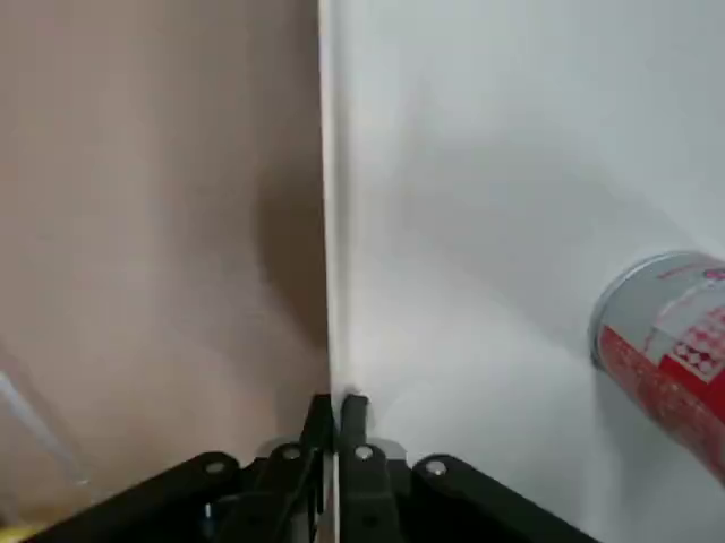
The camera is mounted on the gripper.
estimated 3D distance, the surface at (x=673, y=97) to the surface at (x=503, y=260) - 7.8 cm
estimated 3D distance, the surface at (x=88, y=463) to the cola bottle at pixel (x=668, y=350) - 23.5 cm
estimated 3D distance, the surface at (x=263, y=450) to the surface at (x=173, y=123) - 13.4 cm
